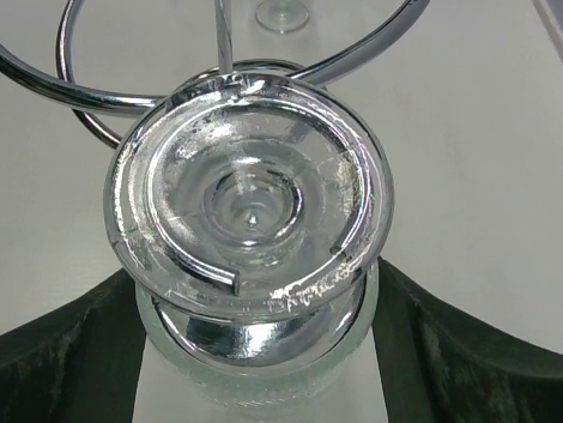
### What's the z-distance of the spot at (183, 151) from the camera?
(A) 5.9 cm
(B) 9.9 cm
(B) 9.9 cm

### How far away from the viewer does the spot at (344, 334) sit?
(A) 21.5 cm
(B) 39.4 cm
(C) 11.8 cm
(C) 11.8 cm

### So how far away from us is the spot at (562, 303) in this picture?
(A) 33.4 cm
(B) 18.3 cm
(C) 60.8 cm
(A) 33.4 cm

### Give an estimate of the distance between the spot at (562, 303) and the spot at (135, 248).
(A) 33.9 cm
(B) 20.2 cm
(A) 33.9 cm

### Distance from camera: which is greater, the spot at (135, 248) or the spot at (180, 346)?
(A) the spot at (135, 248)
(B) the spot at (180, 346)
(B) the spot at (180, 346)

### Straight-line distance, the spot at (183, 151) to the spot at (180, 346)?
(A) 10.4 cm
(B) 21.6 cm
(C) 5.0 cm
(C) 5.0 cm

